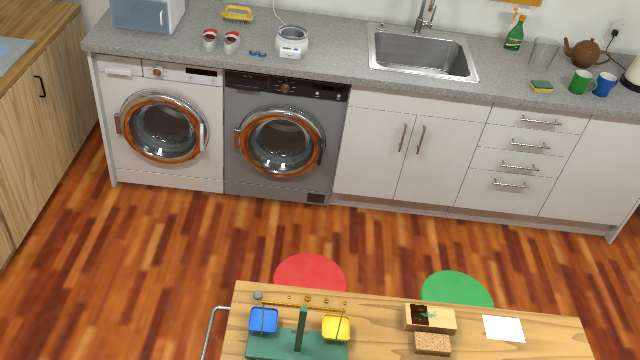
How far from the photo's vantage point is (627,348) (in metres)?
2.609

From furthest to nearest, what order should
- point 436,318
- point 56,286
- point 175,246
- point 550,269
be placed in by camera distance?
point 550,269 → point 175,246 → point 56,286 → point 436,318

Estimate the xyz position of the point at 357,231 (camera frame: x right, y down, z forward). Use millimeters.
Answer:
(209, 286, 2986)

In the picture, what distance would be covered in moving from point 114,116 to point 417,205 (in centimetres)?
171.1

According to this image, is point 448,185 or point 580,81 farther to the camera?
point 448,185

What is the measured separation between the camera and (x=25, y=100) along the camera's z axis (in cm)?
245.5

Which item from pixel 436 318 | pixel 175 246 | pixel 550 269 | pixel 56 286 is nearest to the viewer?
pixel 436 318

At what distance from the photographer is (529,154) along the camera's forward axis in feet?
8.994

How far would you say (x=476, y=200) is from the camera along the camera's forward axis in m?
2.966

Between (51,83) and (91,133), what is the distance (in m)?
0.700

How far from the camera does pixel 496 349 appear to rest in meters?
1.676

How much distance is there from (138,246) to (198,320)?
0.552 m

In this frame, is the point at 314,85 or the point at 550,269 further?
the point at 550,269

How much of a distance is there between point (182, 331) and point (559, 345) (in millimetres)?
1547

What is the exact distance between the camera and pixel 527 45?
9.561 feet

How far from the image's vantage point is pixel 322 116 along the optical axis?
2682 millimetres

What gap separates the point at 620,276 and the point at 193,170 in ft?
7.956

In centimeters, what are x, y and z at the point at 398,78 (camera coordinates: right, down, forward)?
(36.3, -47.0, 248.6)

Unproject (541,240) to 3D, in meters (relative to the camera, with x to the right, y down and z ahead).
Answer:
(1.280, 0.350, 3.103)

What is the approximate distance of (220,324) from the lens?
96.38 inches

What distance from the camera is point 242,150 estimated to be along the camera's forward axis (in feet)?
9.152

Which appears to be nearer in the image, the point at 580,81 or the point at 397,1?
the point at 580,81

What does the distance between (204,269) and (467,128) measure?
1.479 metres
